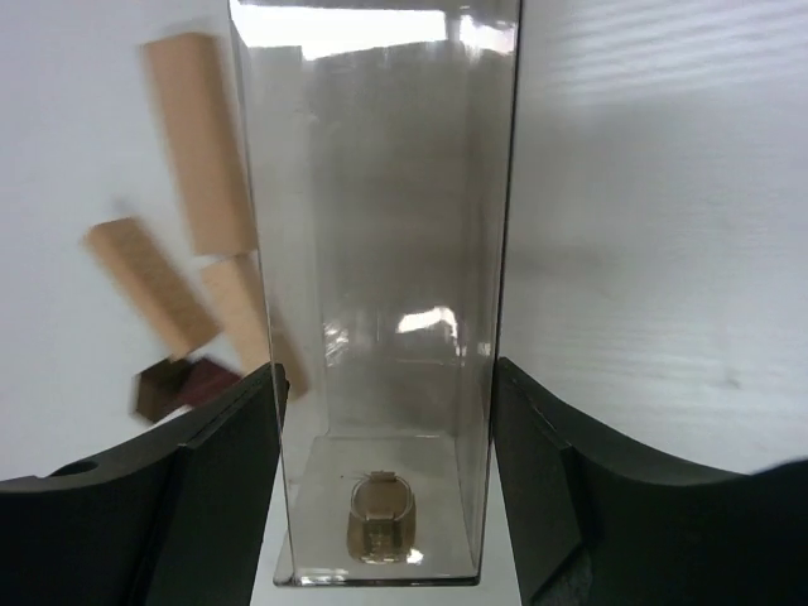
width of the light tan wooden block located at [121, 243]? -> About 2.6 cm, judging by the image.
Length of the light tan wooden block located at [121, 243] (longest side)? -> 7.6 cm or so.
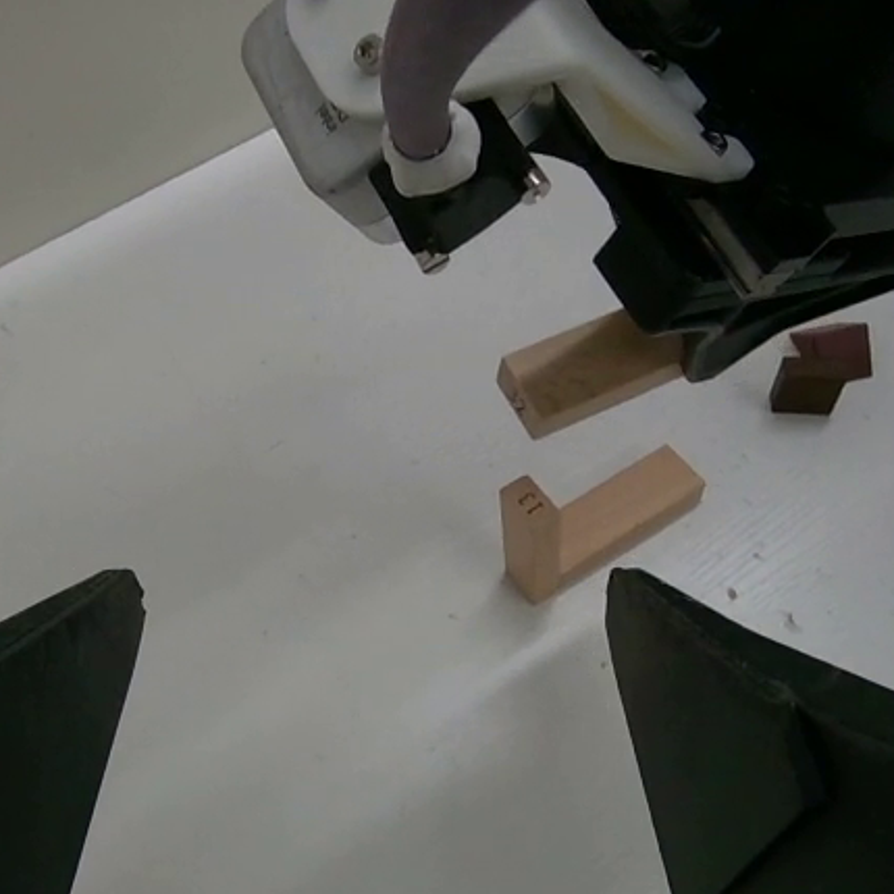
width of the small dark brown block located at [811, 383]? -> About 3.1 cm, judging by the image.
